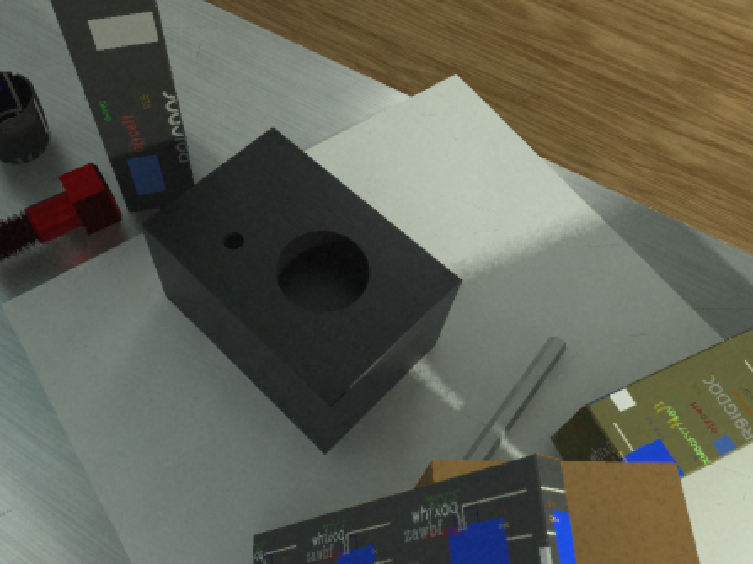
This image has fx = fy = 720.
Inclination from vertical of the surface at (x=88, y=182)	90°
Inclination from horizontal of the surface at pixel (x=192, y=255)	0°
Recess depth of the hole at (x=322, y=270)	22 mm
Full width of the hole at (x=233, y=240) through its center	8 mm
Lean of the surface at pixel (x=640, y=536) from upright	90°
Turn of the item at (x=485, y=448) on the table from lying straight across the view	53°
